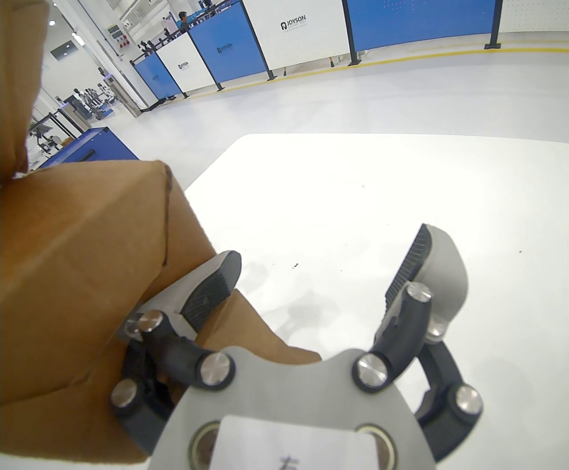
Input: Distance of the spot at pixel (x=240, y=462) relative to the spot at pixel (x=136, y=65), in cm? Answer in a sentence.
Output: The real-world distance between the spot at pixel (x=136, y=65) and the spot at pixel (x=240, y=462) is approximately 656.4 centimeters.
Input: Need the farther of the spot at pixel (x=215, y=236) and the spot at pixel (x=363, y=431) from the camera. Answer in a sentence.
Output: Of the two, the spot at pixel (x=215, y=236) and the spot at pixel (x=363, y=431), the farther is the spot at pixel (x=215, y=236).
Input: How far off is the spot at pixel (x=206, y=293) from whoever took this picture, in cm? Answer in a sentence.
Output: The distance from the camera to the spot at pixel (x=206, y=293) is 10.0 centimeters.
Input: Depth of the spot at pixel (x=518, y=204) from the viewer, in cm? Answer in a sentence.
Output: Along the camera's viewing axis, the spot at pixel (x=518, y=204) is 31.0 centimeters out.
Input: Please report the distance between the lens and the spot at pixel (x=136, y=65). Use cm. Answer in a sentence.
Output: The spot at pixel (x=136, y=65) has a depth from the camera of 435.6 centimeters.
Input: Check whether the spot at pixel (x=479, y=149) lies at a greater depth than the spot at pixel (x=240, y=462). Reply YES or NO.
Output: YES
